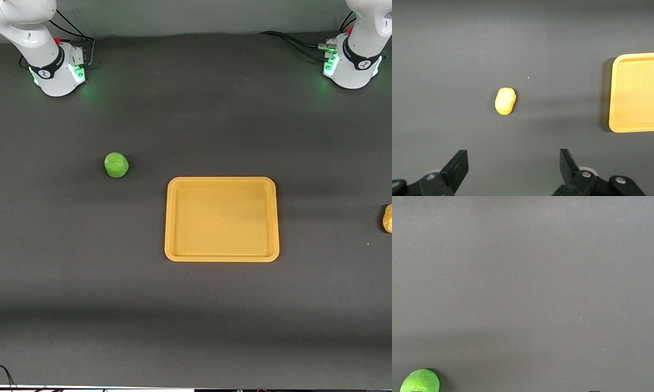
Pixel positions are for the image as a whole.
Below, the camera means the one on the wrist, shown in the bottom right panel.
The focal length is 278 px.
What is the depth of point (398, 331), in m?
0.602
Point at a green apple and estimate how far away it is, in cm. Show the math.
Location: (420, 384)
Endpoints: (404, 380), (438, 390)
Apparent size = sqrt((438 - 404)**2 + (390 - 380)**2) = 35 px
Real size ~ 7.5 cm
Distance = focal length * real size / apparent size = 278 * 7.5 / 35 = 59.6 cm
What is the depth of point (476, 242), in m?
0.558
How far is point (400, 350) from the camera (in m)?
0.610
